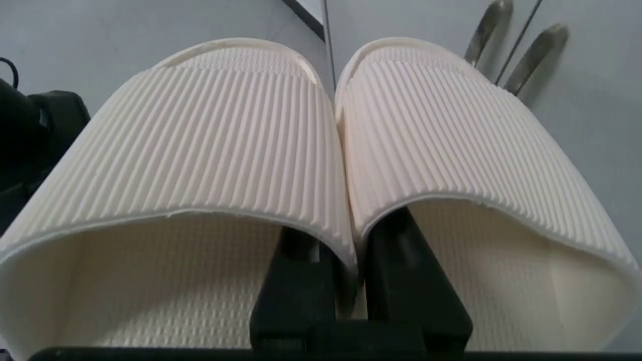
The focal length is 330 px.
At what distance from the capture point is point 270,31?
1080 mm

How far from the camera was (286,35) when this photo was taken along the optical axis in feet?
3.296
